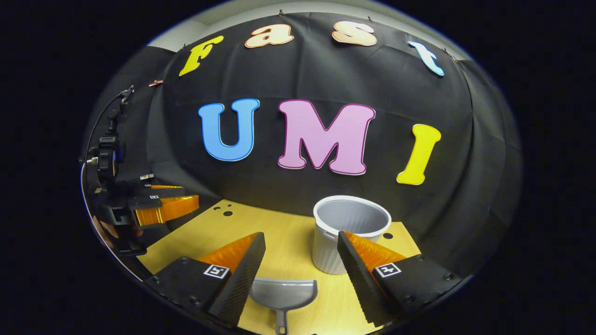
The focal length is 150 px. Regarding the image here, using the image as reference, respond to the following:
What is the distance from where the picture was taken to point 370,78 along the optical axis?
368 mm

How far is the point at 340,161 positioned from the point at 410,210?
0.45 metres

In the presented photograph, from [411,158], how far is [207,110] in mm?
879

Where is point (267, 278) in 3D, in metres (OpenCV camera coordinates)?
(-0.088, 0.339, 0.307)

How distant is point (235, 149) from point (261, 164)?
0.13 metres

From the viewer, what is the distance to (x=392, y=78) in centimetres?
34.7

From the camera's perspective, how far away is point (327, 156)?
0.52 metres

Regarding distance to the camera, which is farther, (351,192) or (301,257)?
(351,192)

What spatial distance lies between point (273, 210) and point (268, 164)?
0.26 meters

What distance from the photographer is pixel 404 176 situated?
490 mm

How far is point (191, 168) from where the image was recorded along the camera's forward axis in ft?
2.19

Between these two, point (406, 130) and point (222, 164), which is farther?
point (222, 164)

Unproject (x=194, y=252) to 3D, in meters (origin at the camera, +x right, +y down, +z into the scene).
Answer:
(-0.362, 0.323, 0.345)

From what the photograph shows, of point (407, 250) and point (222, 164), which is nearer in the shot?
point (407, 250)

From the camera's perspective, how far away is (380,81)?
0.36 meters

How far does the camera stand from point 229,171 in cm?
64.1

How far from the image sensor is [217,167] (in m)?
0.65

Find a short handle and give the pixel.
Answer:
(282, 319)
